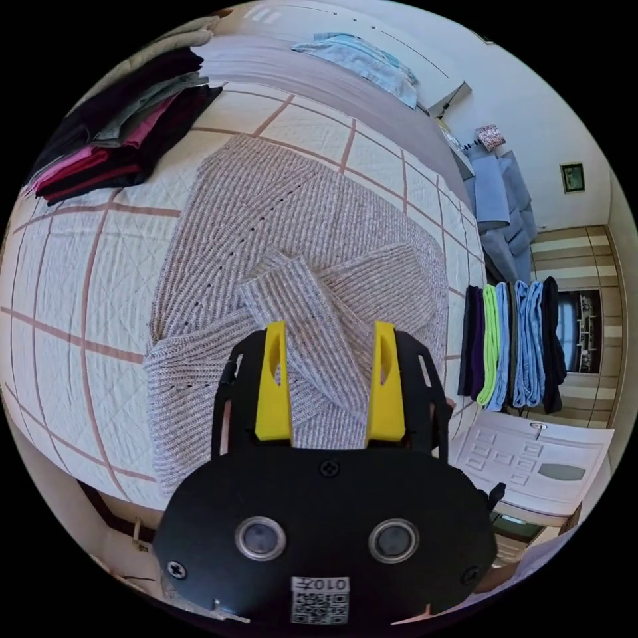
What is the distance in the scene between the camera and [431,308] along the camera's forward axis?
0.401 meters

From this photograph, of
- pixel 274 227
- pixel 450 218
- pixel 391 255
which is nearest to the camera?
pixel 274 227

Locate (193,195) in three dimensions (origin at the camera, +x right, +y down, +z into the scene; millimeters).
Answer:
(-186, -189, 191)

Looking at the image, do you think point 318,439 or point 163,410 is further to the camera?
point 318,439

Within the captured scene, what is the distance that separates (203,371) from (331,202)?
1.092 ft

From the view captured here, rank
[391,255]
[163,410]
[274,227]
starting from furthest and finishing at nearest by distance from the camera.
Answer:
[391,255] → [274,227] → [163,410]

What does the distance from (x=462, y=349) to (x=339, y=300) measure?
547mm

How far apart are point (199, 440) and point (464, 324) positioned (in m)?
0.769

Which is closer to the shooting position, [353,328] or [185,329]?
[185,329]

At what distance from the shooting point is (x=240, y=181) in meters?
0.223

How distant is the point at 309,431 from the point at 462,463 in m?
2.560

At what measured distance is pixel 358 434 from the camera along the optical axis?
0.308m

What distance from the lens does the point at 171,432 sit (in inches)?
6.42

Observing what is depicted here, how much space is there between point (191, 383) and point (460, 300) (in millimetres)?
737

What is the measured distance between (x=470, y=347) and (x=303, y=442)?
620 mm

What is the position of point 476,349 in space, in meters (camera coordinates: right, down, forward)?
(0.535, 0.082, 0.508)

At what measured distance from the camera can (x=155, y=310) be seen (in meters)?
0.177

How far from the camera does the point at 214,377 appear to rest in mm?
203

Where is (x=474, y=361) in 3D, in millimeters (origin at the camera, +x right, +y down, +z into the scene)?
(530, 121, 510)

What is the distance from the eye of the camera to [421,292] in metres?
0.388

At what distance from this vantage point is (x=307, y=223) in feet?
0.895

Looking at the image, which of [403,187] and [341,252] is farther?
[403,187]

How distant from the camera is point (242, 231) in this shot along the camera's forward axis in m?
0.231
